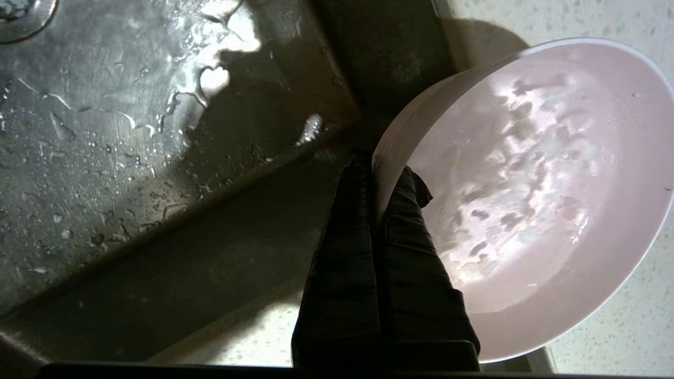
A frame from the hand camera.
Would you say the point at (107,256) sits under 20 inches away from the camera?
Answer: Yes
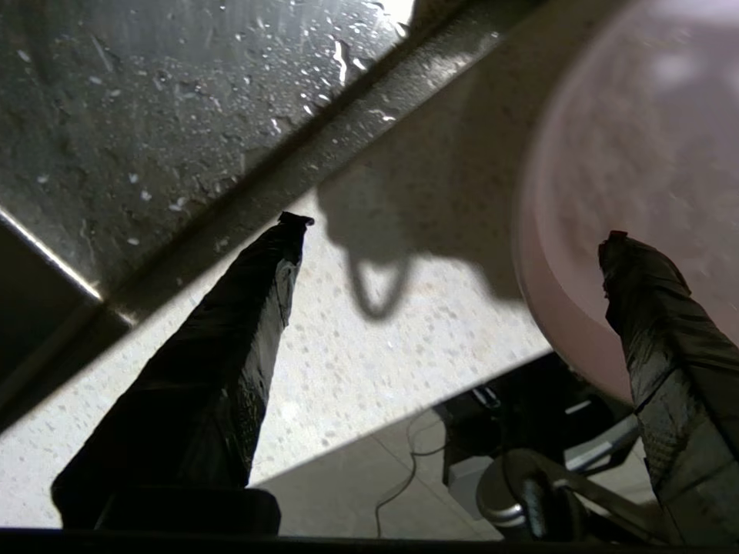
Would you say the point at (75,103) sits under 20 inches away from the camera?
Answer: Yes
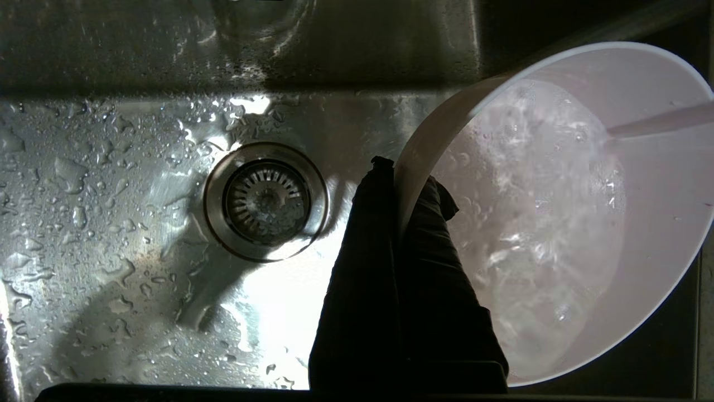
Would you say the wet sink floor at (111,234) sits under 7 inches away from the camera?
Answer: No
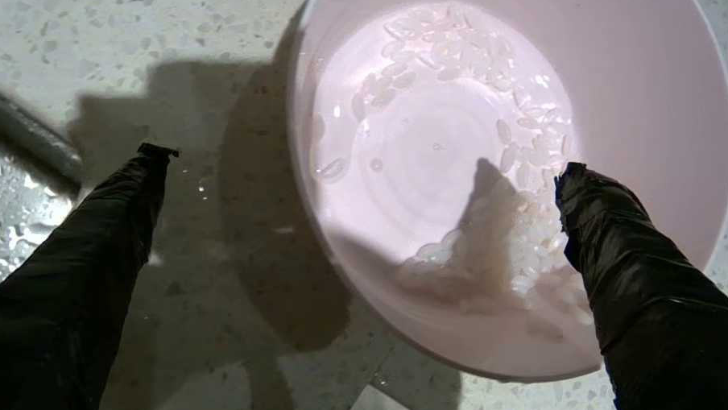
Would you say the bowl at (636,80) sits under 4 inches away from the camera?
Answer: No
